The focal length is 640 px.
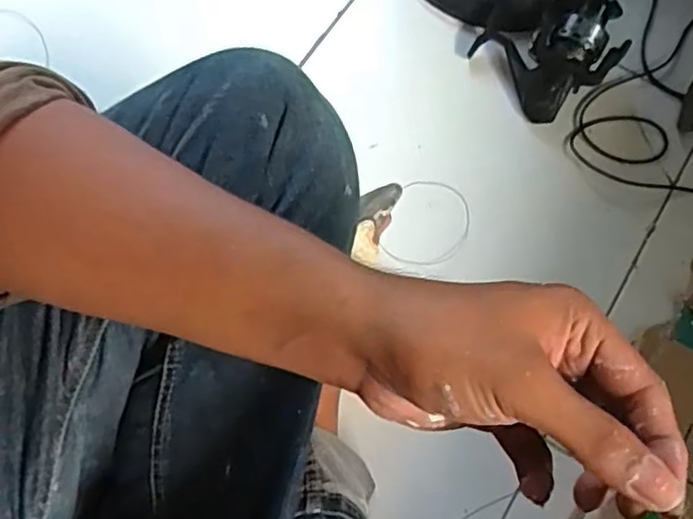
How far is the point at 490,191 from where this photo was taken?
0.653 m

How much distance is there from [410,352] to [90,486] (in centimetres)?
29.3

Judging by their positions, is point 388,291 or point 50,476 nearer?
point 388,291

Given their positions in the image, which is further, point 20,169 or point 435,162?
point 435,162

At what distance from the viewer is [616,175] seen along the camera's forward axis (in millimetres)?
648

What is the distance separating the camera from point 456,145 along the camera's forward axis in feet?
2.184

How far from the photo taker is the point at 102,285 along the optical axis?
0.316m

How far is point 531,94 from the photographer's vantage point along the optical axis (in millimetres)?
658

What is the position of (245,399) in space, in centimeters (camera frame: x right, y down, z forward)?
(-6.0, 8.4, 38.4)

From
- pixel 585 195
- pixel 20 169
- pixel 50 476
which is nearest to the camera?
pixel 20 169

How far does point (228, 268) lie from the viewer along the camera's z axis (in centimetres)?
28.5

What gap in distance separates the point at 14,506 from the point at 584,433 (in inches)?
12.60

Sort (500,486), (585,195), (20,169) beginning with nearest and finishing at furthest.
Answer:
1. (20,169)
2. (500,486)
3. (585,195)

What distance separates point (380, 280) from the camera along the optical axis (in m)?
0.270

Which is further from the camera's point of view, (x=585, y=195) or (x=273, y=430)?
(x=585, y=195)

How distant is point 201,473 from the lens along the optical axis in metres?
0.392

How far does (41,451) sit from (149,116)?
0.676ft

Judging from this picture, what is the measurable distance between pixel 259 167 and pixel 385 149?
0.971 feet

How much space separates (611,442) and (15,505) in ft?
1.078

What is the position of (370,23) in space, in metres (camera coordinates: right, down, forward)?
(0.028, -0.256, 0.704)

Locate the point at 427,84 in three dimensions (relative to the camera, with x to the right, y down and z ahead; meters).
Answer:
(0.087, -0.187, 0.683)

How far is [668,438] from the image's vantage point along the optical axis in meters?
0.239

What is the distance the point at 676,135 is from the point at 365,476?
475 mm
